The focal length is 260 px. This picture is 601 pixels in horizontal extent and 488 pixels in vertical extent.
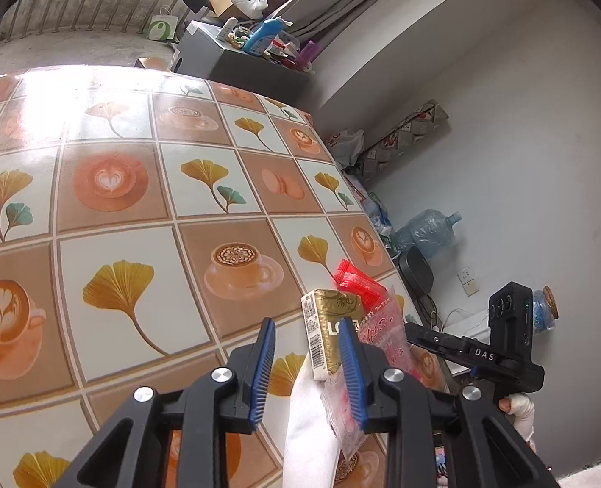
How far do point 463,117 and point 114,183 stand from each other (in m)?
1.707

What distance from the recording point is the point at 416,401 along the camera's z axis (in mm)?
61

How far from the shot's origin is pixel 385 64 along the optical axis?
1.033m

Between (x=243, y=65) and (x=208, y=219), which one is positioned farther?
(x=243, y=65)

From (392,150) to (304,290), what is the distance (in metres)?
1.459

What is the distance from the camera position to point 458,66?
3.725 ft

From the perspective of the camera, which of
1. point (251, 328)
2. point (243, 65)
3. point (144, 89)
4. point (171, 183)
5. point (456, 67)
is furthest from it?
point (456, 67)

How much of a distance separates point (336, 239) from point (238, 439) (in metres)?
0.238

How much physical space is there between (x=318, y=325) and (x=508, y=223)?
1571mm

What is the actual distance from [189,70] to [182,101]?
0.774m

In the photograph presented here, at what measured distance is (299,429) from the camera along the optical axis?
14.0 cm

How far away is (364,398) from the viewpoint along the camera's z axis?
68 mm

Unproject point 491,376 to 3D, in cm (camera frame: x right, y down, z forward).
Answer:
(18.2, 12.1, 17.3)

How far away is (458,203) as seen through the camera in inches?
53.50

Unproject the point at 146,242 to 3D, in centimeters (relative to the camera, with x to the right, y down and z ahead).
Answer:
(-10.9, -0.3, 16.3)

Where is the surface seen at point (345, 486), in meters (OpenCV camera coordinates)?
(0.036, 0.194, 0.139)

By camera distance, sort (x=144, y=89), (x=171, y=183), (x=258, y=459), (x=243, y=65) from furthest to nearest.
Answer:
(x=243, y=65) → (x=144, y=89) → (x=171, y=183) → (x=258, y=459)

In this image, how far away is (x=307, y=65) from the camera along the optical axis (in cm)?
102.7

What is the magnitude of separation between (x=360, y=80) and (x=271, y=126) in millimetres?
1038

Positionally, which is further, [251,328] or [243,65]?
[243,65]

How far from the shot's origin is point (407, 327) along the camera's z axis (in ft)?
0.783

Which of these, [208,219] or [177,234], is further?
[208,219]

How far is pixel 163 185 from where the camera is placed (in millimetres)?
196
